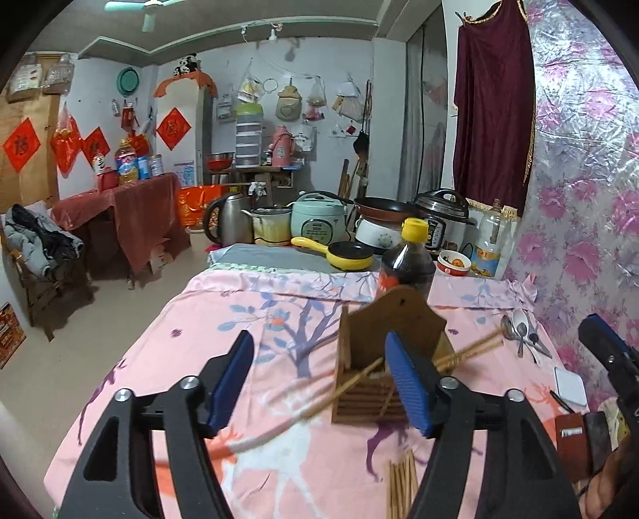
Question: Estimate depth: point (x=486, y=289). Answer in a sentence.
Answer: Along the camera's viewing axis, point (x=486, y=289) is 63.3 centimetres out.

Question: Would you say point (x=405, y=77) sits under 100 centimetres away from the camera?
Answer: no

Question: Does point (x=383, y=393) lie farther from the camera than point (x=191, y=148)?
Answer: no

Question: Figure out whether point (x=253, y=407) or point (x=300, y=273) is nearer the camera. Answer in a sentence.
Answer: Out of point (x=300, y=273) and point (x=253, y=407), closest to the camera is point (x=253, y=407).

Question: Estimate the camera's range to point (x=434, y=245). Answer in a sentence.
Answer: The camera is separated from point (x=434, y=245) by 88.1 centimetres.

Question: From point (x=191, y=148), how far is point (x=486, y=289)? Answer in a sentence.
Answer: Going straight from point (x=191, y=148) to point (x=486, y=289) covers 245.8 centimetres.

